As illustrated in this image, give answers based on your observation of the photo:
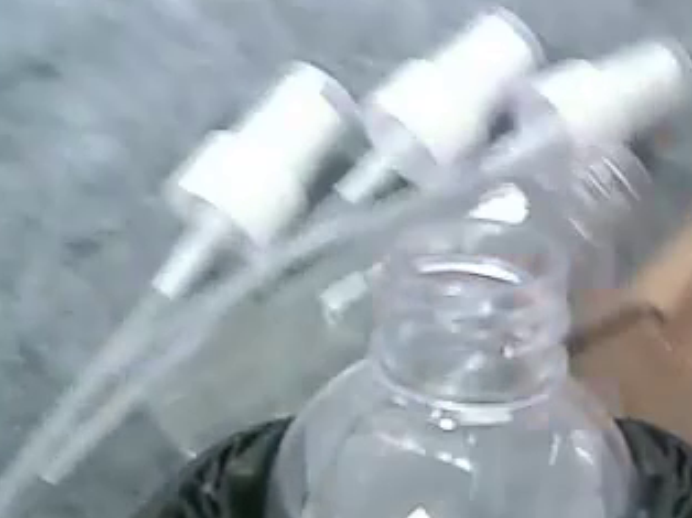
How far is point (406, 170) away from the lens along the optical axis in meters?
0.235

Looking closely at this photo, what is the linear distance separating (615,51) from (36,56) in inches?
5.71

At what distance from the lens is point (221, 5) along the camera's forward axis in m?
0.249

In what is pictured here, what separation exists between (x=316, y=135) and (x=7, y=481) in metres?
0.097

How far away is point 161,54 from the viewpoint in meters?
0.244

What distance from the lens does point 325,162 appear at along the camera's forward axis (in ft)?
0.778

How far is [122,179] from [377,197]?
5.7cm

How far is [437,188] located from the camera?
0.236 meters

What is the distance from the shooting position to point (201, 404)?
0.723 ft

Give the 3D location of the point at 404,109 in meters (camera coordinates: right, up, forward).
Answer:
(0.013, 0.034, 0.229)

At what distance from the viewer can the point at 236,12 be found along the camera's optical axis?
0.250 metres

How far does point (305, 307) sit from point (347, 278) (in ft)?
0.038

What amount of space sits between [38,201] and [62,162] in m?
0.010

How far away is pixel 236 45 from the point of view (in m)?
0.247

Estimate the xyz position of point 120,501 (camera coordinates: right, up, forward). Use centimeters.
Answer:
(-4.6, -5.0, 21.4)

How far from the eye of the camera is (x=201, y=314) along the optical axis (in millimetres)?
226

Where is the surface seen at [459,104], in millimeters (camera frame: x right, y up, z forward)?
(26, 36, 232)

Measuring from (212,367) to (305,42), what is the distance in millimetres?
83
